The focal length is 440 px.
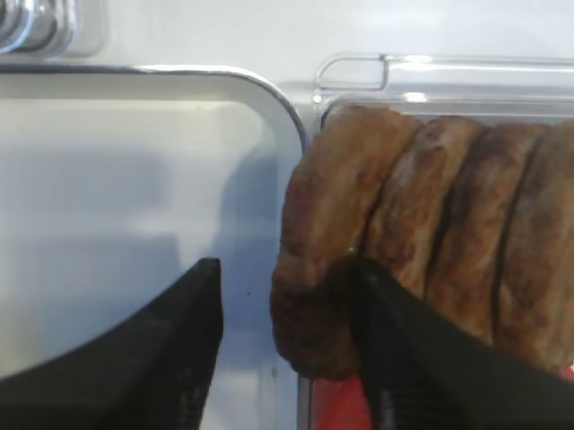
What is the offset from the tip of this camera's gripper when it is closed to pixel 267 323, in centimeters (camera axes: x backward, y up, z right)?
(-6.9, -2.8, -0.9)

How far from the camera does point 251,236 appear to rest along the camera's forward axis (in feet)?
0.60

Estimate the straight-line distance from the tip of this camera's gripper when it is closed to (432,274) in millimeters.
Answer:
43

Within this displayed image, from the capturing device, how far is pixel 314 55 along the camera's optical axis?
6.56 inches

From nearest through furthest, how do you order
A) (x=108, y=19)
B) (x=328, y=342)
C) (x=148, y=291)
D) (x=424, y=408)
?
(x=424, y=408) < (x=328, y=342) < (x=108, y=19) < (x=148, y=291)

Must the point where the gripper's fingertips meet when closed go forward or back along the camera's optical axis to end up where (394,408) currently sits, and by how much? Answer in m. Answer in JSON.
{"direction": "back", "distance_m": 0.040}

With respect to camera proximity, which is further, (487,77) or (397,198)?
(487,77)

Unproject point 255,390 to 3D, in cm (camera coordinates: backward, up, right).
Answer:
(-19.9, -8.5, -1.6)

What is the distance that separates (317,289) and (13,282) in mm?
137

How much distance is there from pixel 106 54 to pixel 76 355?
126 millimetres

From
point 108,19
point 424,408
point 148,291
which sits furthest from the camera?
point 148,291

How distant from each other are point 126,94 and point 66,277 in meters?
0.08

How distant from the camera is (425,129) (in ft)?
0.44

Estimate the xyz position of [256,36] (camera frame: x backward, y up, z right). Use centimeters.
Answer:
(-16.4, 6.2, -1.2)

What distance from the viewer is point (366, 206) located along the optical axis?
0.409 feet

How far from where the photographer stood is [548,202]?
0.12m

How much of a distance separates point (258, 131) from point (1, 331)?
137 millimetres

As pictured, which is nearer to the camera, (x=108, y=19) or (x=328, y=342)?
(x=328, y=342)

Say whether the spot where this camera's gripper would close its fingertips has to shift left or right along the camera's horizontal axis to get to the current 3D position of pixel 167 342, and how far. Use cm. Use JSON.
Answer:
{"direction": "left", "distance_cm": 2.0}

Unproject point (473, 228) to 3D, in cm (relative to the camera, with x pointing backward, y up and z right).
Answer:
(-12.4, -0.8, 5.2)

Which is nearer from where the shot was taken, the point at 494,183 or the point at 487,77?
the point at 494,183

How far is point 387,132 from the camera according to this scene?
127mm

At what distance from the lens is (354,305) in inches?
4.56

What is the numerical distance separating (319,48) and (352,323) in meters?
0.10

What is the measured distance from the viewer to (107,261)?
0.18 metres

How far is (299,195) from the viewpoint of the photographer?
0.11m

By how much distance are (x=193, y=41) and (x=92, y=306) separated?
116mm
